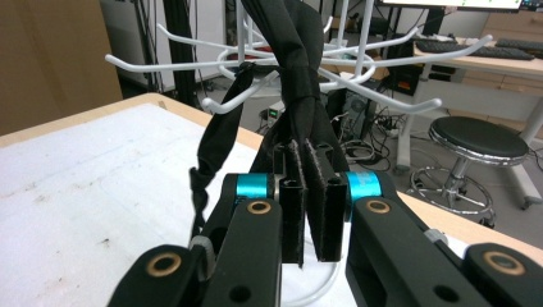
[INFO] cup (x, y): no cup visible
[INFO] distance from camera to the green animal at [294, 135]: not in view
